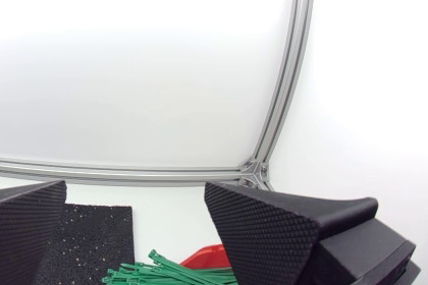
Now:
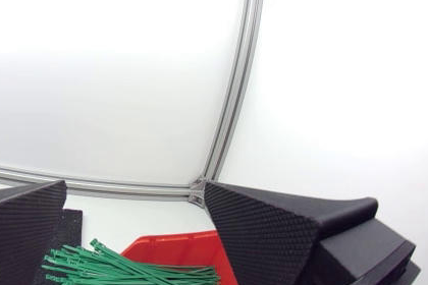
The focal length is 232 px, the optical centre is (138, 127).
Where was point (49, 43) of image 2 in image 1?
[78, 23]
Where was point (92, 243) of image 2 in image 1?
[150, 255]
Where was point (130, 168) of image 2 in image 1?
[179, 153]
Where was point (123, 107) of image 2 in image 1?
[171, 89]
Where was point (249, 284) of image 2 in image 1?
on the gripper
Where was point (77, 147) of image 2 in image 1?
[121, 135]
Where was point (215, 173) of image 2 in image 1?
[267, 155]
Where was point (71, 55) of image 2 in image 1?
[106, 35]
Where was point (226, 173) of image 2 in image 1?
[278, 155]
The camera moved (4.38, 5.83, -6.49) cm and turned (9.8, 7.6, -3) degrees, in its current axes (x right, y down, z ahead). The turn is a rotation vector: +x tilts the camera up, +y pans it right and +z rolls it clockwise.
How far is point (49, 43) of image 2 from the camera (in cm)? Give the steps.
Same point in image 1: (78, 23)
Lens distortion: too large to triangulate
Estimated depth: about 51.0 cm
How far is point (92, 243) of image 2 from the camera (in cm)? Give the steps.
Same point in image 1: (150, 255)
Lens distortion: too large to triangulate
Estimated depth: about 34.6 cm
